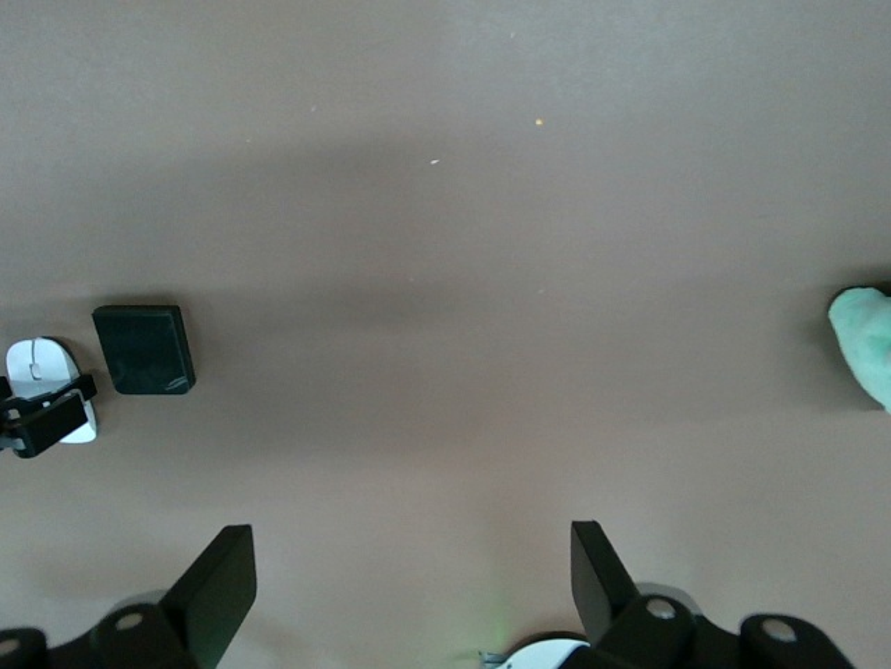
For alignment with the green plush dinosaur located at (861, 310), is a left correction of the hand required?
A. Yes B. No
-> B. No
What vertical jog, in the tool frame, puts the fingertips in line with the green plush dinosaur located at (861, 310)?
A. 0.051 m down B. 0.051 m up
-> B. 0.051 m up
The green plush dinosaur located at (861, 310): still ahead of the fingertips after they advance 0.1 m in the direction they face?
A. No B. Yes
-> B. Yes
